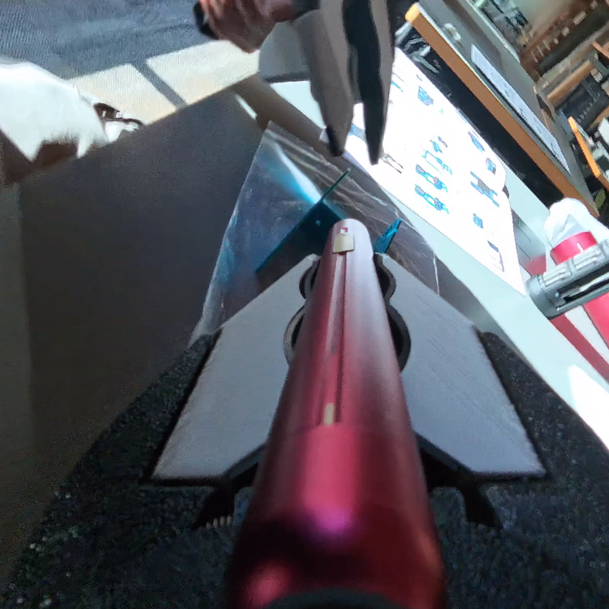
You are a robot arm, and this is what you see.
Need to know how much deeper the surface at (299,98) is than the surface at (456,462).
26.9 cm.
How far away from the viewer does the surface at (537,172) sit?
97.1 cm.
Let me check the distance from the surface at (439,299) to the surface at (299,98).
29.5 cm.
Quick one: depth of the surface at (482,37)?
128.4 cm.
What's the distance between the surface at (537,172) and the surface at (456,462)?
118.3 cm.
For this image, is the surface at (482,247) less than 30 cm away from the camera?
Nope.
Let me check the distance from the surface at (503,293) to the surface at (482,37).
141.9 cm.
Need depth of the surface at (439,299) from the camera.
10.3 cm.
